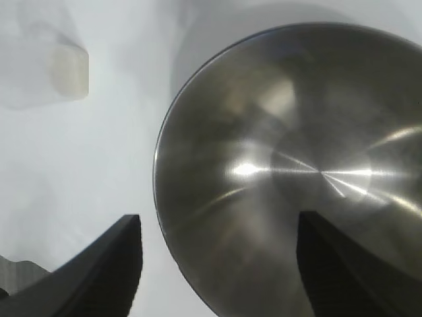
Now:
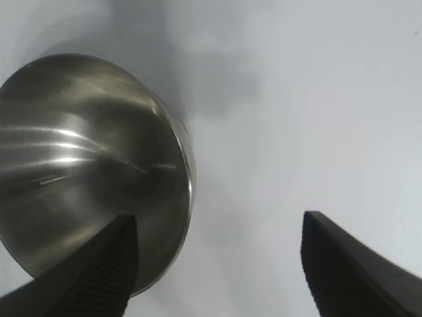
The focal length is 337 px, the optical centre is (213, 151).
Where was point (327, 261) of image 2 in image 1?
on the gripper
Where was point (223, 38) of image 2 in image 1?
out of view
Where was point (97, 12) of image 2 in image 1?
out of view
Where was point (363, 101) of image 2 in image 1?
out of view
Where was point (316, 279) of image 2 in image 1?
on the gripper
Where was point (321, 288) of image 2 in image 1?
on the gripper
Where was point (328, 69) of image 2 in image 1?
out of view
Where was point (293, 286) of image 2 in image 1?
hidden
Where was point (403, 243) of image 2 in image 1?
out of view
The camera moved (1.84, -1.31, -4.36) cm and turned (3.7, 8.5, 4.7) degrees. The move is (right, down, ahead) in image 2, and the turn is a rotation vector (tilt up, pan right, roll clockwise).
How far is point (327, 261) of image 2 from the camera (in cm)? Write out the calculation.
Same point in image 1: it moves with the camera, so can't triangulate
Estimated depth: about 9.9 cm
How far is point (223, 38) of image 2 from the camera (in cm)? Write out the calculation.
Same point in image 1: out of view, so can't triangulate
Estimated depth: about 32.1 cm
